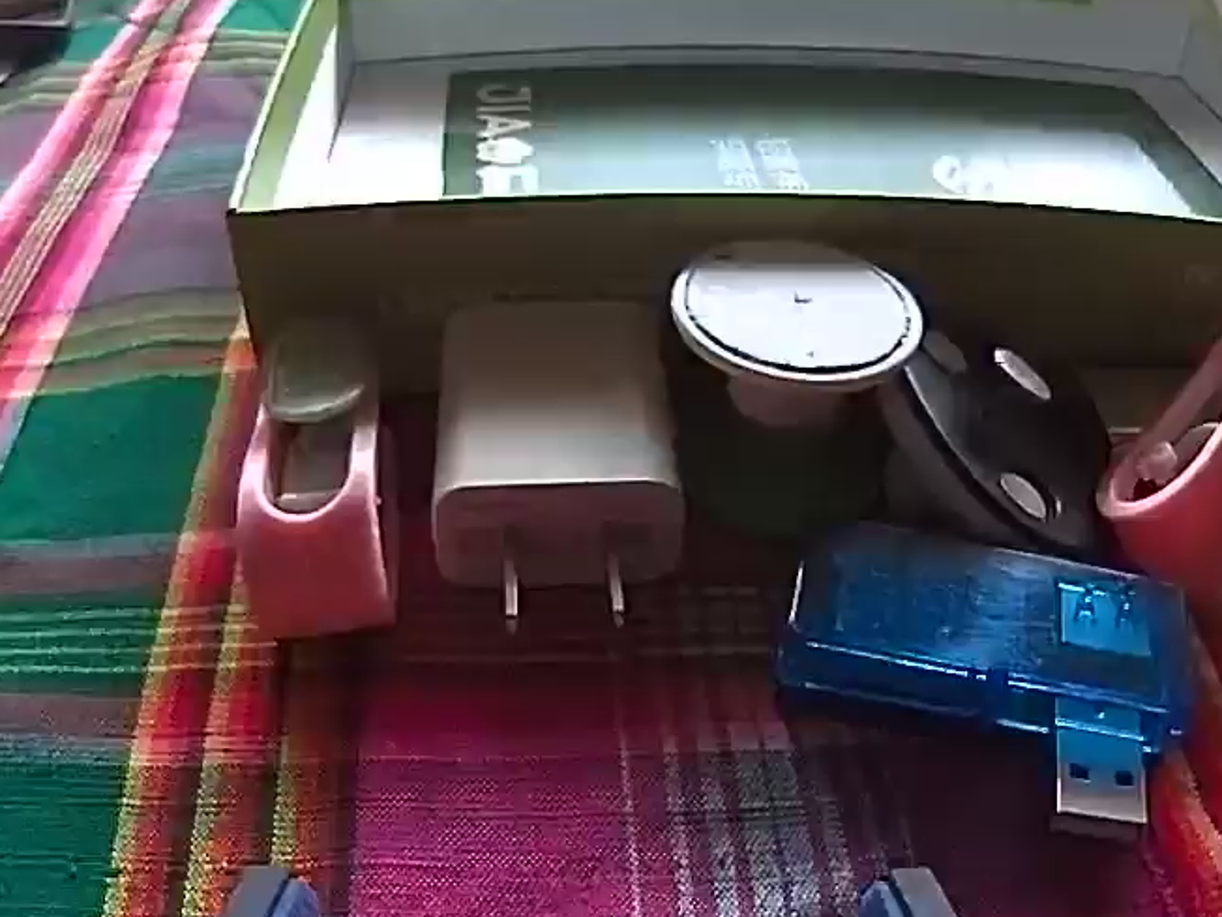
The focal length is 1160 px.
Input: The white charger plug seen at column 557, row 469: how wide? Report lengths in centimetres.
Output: The white charger plug seen at column 557, row 469 is approximately 3.1 cm in width.
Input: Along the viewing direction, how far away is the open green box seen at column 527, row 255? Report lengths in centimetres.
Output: The z-distance from the camera to the open green box seen at column 527, row 255 is 16.5 cm.
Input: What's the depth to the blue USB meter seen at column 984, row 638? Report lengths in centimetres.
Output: In camera coordinates, the blue USB meter seen at column 984, row 638 has a depth of 13.6 cm.
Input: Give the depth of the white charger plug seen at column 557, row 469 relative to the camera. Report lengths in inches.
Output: In this image, the depth of the white charger plug seen at column 557, row 469 is roughly 5.8 in.
